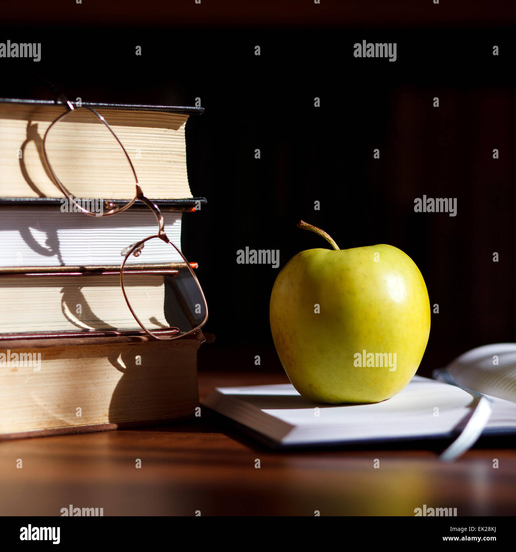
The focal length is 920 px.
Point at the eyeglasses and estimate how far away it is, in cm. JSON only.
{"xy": [119, 179], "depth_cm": 40.2}
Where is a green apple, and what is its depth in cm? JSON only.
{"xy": [349, 322], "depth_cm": 39.6}
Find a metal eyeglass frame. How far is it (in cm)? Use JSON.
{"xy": [120, 209], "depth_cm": 39.4}
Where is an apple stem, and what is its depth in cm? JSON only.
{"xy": [319, 232], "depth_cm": 43.8}
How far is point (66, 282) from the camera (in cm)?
39.2
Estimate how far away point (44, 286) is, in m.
0.388
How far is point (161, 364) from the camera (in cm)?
40.2
